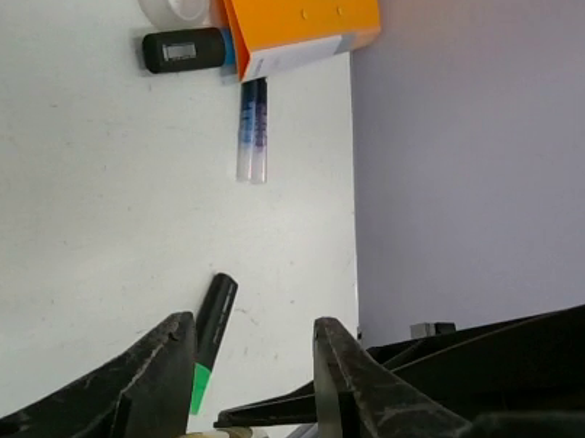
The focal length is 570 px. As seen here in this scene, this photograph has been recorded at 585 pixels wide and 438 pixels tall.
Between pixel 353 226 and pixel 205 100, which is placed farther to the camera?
pixel 353 226

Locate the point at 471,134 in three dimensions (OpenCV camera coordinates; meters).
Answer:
(0.202, -0.095, 0.662)

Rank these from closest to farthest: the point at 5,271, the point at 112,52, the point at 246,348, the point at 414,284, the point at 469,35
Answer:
the point at 5,271, the point at 112,52, the point at 246,348, the point at 469,35, the point at 414,284

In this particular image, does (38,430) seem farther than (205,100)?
No

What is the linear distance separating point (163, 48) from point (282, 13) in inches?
5.94

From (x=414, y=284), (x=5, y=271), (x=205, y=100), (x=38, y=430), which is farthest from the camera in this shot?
(x=414, y=284)

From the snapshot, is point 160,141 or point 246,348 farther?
point 246,348

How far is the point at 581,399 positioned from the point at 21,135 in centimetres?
27.5

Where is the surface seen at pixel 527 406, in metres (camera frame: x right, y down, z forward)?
(0.065, 0.052, 0.155)

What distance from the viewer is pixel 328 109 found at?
60.4 cm

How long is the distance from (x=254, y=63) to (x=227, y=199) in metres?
0.105

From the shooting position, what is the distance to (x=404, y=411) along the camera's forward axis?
8.2 cm

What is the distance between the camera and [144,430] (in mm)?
92

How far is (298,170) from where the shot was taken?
549mm

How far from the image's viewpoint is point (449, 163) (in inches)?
26.63

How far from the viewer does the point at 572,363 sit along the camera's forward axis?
150 millimetres

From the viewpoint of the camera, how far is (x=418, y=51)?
678 mm

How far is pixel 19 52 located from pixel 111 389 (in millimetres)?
256

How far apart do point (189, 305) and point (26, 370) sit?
137 millimetres

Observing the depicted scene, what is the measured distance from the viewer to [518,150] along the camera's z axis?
0.640m

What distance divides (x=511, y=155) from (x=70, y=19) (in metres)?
0.490

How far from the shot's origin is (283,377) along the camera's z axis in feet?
1.741

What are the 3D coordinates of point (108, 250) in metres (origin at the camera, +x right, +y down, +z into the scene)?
(-0.113, 0.019, 0.344)
